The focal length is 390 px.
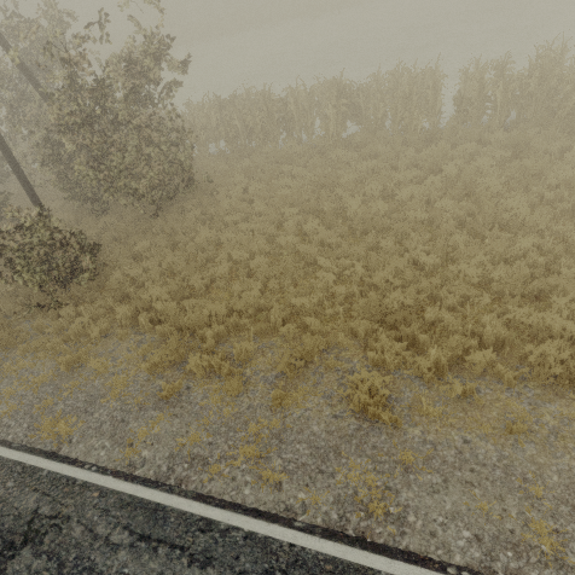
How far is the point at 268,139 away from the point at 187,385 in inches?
464

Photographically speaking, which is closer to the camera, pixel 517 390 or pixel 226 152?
pixel 517 390

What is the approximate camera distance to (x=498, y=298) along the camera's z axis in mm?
8252

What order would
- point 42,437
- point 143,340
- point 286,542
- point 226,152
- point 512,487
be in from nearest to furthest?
point 286,542 → point 512,487 → point 42,437 → point 143,340 → point 226,152

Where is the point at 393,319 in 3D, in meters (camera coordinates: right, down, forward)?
(1.97, 0.65, 7.47)

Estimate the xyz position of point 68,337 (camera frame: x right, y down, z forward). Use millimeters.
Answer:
(-5533, 1279, 9219)

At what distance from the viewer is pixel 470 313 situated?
7869mm

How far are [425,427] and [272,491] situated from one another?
2630mm

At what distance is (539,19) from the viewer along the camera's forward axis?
22.9 metres

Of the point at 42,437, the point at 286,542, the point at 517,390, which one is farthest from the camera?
the point at 42,437

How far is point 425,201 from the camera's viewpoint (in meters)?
11.3

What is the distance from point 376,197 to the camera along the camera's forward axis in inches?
449

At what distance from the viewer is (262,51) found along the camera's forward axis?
33.8 m

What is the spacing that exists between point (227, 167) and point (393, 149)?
6.05 meters

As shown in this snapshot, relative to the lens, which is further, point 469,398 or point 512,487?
point 469,398

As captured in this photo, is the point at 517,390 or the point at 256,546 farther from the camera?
the point at 517,390

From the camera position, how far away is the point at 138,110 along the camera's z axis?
37.6 ft

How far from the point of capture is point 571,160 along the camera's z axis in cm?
1119

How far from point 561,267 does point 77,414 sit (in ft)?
33.9

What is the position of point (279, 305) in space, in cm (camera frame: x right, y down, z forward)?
(-22, 46, 928)

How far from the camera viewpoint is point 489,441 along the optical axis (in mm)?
5838
